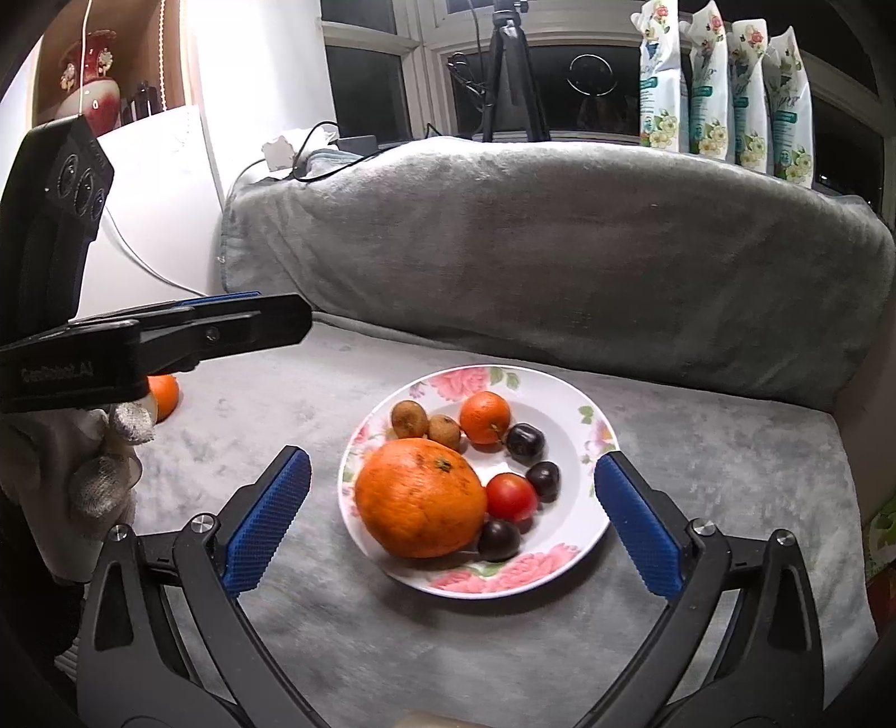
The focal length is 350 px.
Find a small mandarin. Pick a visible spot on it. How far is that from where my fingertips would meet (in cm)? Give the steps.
Where the fingertips would meet: pixel (452, 448), depth ~ 12.9 cm
Small mandarin: pixel (485, 418), depth ~ 23.0 cm
Forward = object depth - fingertip depth = 23.0 - 12.9 = 10.1 cm
Right of the fingertips ~ 2.3 cm
Down from the fingertips ~ 0.7 cm
Distance = sqrt(forward**2 + right**2 + down**2) = sqrt(10.1**2 + 2.3**2 + 0.7**2) = 10.4 cm
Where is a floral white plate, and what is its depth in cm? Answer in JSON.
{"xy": [583, 516], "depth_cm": 16.8}
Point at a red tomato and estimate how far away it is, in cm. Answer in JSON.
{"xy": [511, 497], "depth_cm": 17.9}
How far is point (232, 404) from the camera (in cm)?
32.5
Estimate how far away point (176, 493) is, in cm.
22.3
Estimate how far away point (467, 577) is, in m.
0.15
